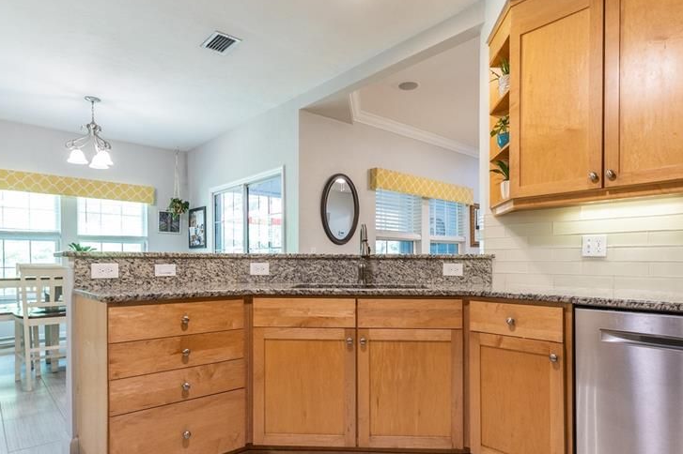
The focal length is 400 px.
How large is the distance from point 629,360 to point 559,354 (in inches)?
9.8

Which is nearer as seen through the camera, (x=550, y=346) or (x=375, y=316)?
(x=550, y=346)

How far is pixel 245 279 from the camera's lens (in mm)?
2497

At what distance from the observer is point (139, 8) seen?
112 inches

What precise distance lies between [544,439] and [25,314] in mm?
4024

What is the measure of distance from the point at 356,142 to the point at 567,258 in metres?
2.99

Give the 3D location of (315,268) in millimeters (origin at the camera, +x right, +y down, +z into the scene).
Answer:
(-158, 278, 2599)

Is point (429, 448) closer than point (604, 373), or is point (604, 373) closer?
point (604, 373)

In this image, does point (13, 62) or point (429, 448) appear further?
point (13, 62)

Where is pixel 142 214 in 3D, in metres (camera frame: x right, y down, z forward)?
(-2.84, -0.15, 6.07)

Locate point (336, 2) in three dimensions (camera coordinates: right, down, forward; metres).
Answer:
(-0.01, -1.42, 2.72)

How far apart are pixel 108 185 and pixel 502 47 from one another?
5.27 m

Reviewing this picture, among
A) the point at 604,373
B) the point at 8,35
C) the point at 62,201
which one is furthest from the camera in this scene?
the point at 62,201

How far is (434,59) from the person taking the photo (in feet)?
11.2

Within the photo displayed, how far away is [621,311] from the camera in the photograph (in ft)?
4.68

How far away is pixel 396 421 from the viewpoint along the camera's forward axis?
1.93m

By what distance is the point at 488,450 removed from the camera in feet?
5.82

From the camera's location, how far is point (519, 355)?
1704mm

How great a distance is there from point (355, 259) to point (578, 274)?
1.26m

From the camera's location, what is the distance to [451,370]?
191 cm

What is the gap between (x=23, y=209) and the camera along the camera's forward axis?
5.22 meters

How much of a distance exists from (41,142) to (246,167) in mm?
2589

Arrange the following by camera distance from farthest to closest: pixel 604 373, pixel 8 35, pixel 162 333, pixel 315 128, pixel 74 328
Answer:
pixel 315 128 → pixel 8 35 → pixel 74 328 → pixel 162 333 → pixel 604 373
